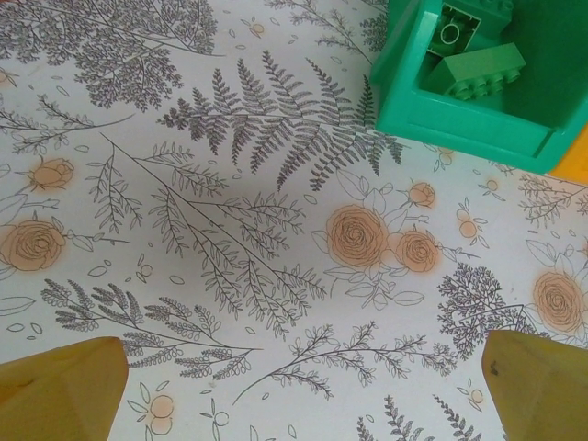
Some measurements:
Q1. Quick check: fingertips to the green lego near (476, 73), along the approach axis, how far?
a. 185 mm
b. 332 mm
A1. a

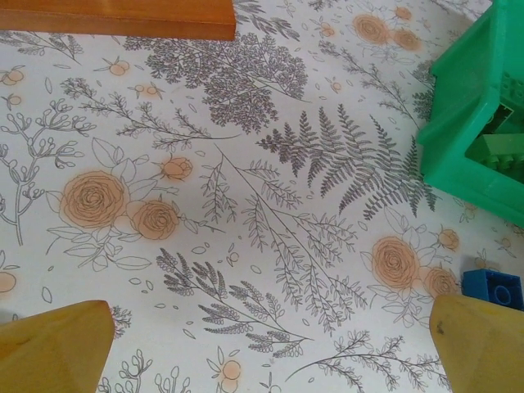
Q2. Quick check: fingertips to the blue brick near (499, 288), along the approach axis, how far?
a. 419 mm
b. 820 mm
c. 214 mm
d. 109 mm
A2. d

